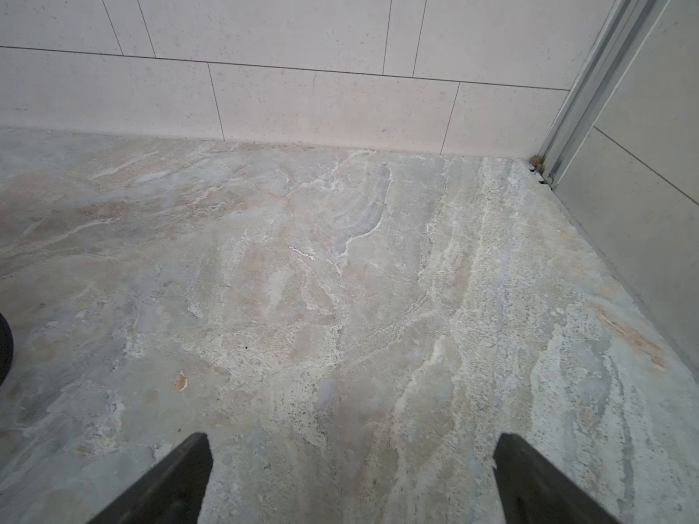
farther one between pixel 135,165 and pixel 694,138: pixel 135,165
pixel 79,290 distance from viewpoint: 0.220 m
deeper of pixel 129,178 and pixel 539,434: pixel 129,178
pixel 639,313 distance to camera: 0.231 m
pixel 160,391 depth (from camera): 0.172 m
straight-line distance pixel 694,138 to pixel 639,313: 0.165 m
